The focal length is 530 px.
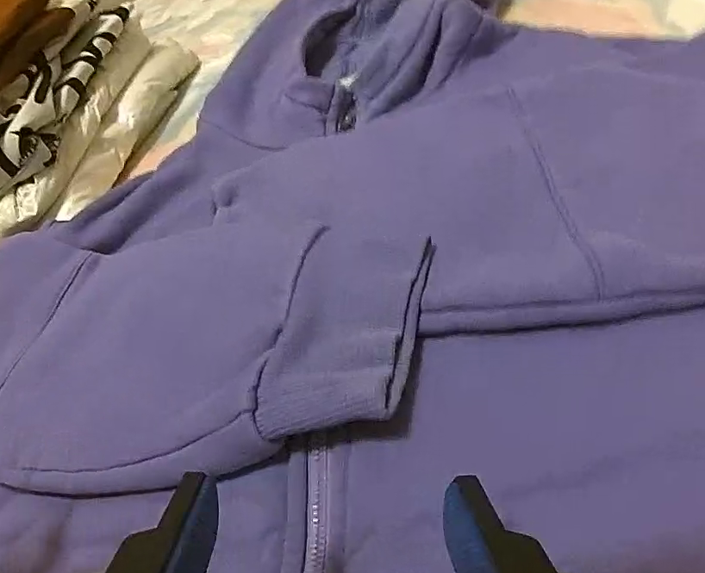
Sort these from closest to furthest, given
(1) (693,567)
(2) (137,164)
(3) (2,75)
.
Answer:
(1) (693,567) → (3) (2,75) → (2) (137,164)

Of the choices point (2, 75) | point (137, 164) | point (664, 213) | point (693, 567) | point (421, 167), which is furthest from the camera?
point (137, 164)

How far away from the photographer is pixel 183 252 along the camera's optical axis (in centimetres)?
29.8

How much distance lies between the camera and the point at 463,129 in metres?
0.284

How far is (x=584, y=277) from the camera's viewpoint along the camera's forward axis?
20.3 cm

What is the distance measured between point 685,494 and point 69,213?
458 mm

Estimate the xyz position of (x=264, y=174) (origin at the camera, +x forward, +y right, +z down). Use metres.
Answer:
(0.326, -0.054, -0.071)

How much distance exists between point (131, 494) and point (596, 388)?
205mm

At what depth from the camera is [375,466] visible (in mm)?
192

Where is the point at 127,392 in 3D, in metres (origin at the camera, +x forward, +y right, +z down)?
(0.245, -0.112, 0.051)

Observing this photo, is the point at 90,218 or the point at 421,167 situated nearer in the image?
the point at 421,167

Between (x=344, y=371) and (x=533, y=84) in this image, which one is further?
(x=533, y=84)

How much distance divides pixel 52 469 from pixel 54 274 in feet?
0.530

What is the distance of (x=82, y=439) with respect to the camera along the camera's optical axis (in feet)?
0.772

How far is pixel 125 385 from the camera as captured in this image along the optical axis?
24.8 centimetres

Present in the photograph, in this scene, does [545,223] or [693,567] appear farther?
[545,223]

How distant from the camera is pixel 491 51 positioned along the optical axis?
343 millimetres

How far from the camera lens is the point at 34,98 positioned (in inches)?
14.88

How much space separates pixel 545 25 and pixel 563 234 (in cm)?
23.5

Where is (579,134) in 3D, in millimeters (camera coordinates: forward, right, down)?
(257, 119, -83)

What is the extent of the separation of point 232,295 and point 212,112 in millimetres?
206

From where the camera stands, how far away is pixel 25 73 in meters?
0.385

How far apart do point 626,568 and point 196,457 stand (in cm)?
17.3
